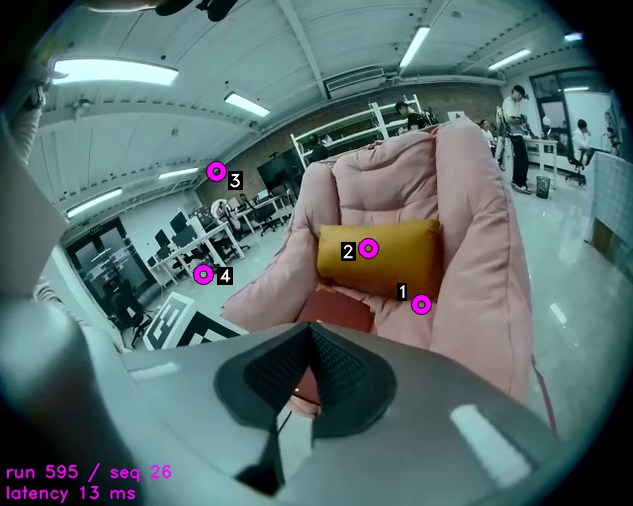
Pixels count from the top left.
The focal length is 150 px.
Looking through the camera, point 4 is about 2.77 meters away.
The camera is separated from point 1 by 0.33 meters.
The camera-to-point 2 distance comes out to 0.37 meters.
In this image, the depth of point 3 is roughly 4.43 meters.
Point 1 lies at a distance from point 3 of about 6.31 meters.
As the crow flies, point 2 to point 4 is 3.51 meters.
